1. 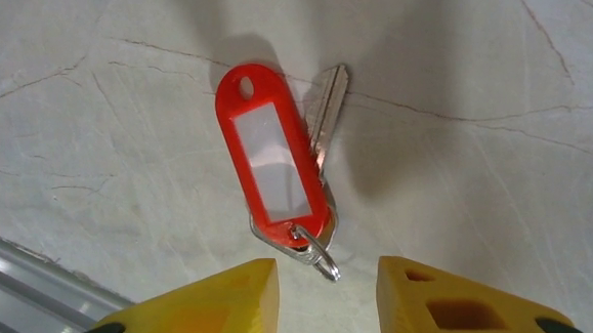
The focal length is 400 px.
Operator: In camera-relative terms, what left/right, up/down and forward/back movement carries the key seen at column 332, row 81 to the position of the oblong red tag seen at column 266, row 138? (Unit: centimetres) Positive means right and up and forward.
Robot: -1.7, -1.3, +1.1
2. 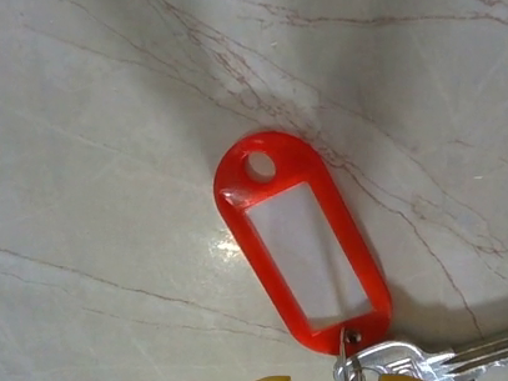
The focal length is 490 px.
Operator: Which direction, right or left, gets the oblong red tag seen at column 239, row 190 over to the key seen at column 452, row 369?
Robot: right
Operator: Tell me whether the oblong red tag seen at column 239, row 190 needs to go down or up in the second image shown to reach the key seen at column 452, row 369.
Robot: down
